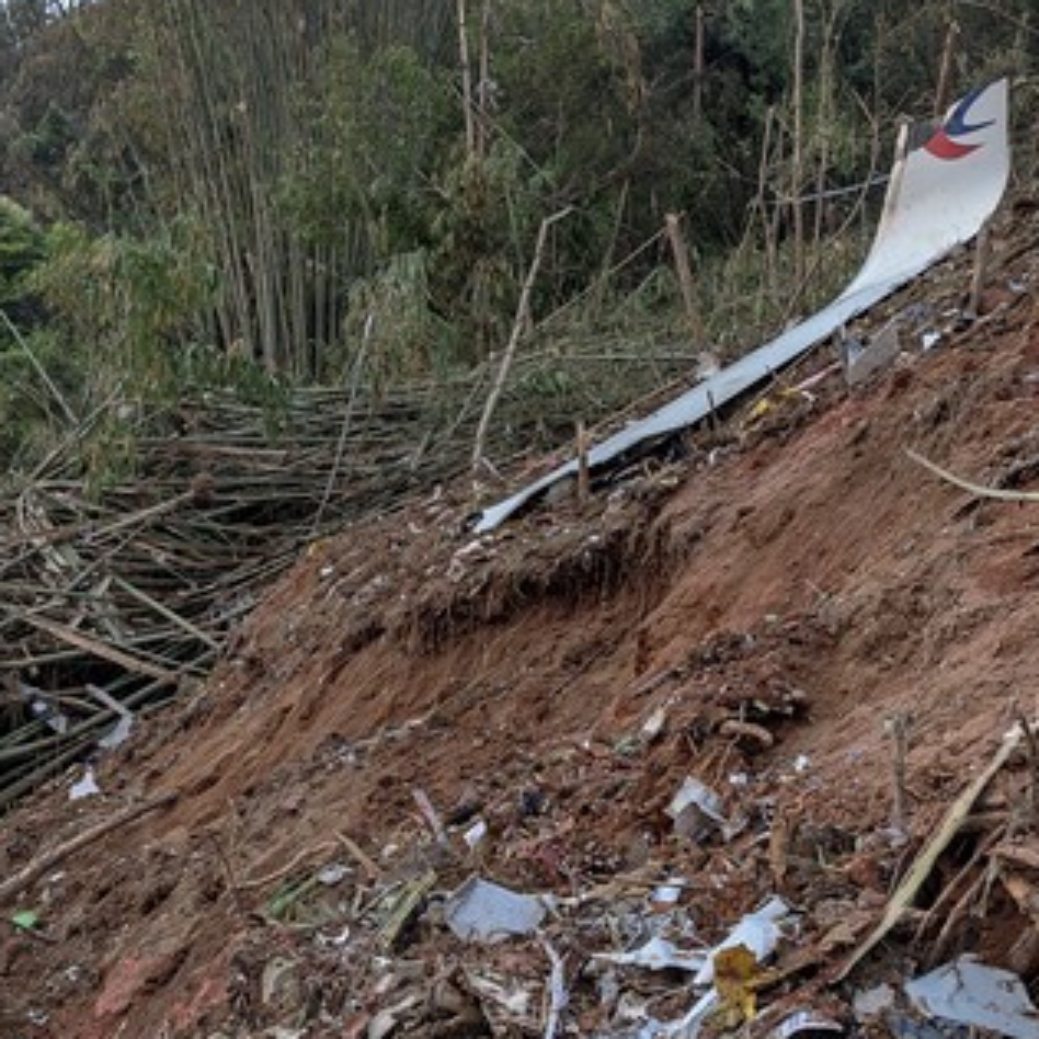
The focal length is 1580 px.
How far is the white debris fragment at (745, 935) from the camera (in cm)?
166.3
